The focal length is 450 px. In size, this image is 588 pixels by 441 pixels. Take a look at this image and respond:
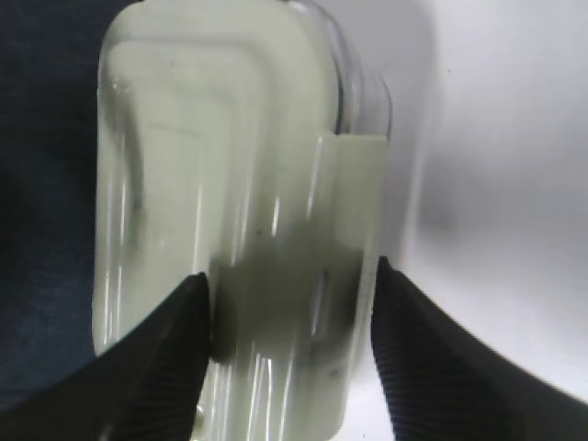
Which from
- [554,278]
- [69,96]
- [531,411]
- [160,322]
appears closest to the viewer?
[531,411]

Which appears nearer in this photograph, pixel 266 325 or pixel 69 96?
pixel 266 325

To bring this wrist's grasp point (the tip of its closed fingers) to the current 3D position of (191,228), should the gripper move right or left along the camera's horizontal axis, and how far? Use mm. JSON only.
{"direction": "left", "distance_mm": 28}

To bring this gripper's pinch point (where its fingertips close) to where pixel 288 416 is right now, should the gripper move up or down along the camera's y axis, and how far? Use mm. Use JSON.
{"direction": "down", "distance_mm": 27}

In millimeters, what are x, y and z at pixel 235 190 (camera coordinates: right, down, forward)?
(-15, -3, 111)

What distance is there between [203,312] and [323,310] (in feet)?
0.09

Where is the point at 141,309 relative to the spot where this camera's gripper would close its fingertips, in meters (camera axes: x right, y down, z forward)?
(-0.048, 0.008, 0.021)

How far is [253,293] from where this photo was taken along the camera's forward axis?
109 mm

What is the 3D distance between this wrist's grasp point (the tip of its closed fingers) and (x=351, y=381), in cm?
6.2

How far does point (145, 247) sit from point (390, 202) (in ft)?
0.26

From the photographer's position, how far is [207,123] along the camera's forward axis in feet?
0.38

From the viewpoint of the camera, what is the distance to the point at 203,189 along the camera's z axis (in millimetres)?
121

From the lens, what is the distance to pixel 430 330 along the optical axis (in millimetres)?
86

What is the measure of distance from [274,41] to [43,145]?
4.47 inches

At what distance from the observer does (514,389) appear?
0.224 feet

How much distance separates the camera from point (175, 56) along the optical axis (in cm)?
12.0

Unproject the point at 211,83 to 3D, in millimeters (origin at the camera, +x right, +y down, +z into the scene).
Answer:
(-21, -30, 114)

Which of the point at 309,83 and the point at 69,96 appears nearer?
the point at 309,83

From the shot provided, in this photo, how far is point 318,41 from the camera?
0.10 meters

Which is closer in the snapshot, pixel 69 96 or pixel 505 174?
pixel 505 174

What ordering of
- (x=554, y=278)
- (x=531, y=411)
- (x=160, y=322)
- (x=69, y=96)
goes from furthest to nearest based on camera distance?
1. (x=69, y=96)
2. (x=554, y=278)
3. (x=160, y=322)
4. (x=531, y=411)

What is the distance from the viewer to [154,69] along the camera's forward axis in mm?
125

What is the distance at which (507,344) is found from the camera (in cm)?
12.8

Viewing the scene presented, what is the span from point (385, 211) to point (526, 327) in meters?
0.05

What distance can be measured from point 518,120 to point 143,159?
0.348ft

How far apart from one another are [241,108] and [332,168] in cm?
2.7

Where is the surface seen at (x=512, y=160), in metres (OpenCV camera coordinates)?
(0.059, -0.012, 0.123)
